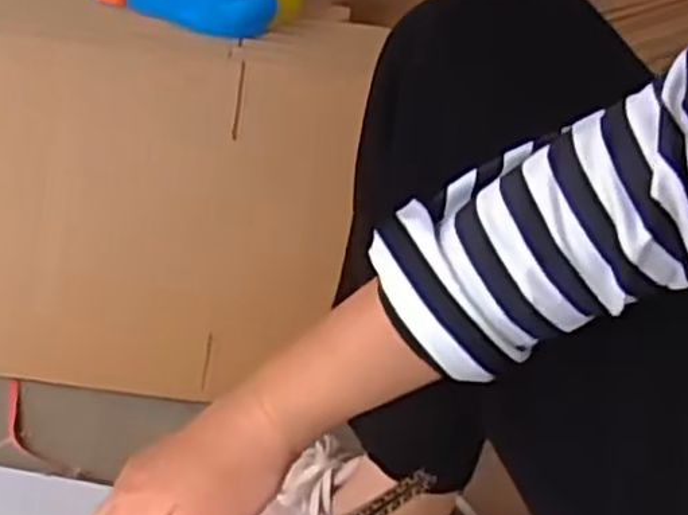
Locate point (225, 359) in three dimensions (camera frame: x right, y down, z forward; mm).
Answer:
(-105, 89, 784)

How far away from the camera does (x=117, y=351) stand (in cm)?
76.8

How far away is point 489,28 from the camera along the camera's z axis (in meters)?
0.461

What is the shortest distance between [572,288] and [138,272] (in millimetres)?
465

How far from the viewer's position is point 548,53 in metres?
0.465

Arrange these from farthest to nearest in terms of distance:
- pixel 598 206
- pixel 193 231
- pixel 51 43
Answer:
pixel 193 231
pixel 51 43
pixel 598 206

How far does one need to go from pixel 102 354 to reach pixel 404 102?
1.333 feet

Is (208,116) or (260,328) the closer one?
(208,116)

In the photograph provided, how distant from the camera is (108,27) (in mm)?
693

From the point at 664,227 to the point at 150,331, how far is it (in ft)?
1.671

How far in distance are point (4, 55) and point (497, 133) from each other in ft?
1.316

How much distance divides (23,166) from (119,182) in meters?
0.079

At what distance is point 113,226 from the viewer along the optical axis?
2.416 feet

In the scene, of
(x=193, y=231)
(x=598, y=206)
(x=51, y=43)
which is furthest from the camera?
(x=193, y=231)

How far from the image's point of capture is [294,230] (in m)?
0.758

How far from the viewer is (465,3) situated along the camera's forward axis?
18.01 inches

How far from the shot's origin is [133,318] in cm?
76.4

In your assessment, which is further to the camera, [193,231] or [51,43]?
[193,231]

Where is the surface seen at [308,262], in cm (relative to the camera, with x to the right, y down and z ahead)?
(-3.2, 0.4, 77.0)

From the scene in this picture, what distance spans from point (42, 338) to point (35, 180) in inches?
5.52

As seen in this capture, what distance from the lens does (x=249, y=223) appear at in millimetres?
751

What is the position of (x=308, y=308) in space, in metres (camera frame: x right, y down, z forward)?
(-0.032, 0.044, 0.786)

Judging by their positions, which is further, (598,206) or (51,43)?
(51,43)
